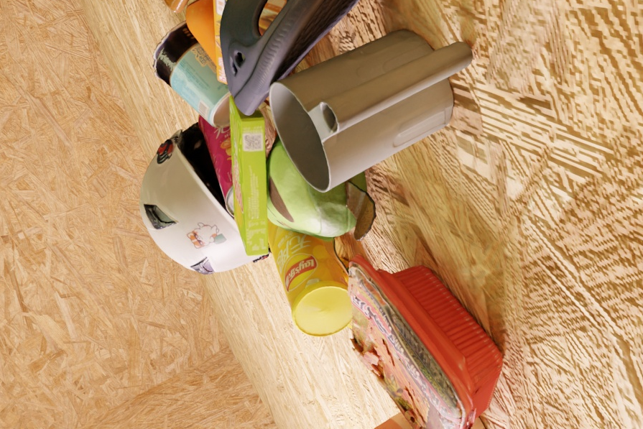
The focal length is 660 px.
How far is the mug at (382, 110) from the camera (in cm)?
44.6
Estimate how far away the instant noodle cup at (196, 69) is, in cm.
86.9
